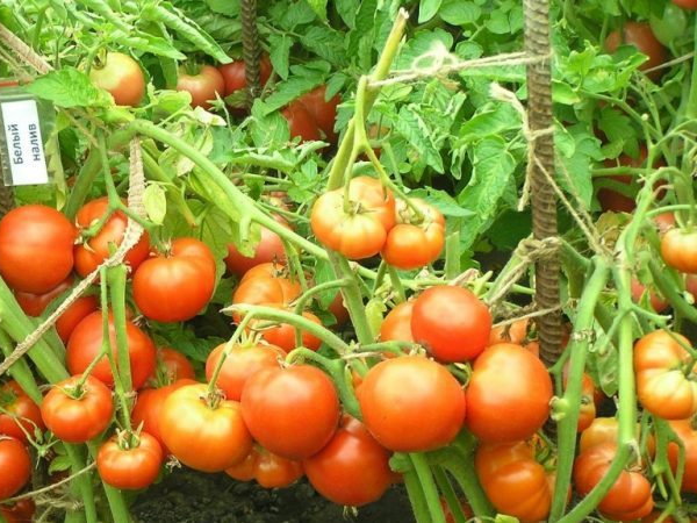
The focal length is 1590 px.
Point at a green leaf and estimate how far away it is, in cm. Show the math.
Position in the image: (486, 186)
Edges: (467, 248), (500, 137)
Apparent size = √((500 − 467)² + (248 − 137)²) = 116 px
True size ≈ 8.7 cm
Depth = focal length × true size / apparent size = 1590 × 8.7 / 116 = 119.2 cm
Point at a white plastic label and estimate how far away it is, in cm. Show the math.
Position in the image: (23, 142)
Edges: (16, 100), (31, 184)
Apparent size = √((31 − 16)² + (184 − 100)²) = 85 px
True size ≈ 6.7 cm
Depth = focal length × true size / apparent size = 1590 × 6.7 / 85 = 125.3 cm
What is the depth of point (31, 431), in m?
1.26
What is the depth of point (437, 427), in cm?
104.0
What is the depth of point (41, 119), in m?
1.25
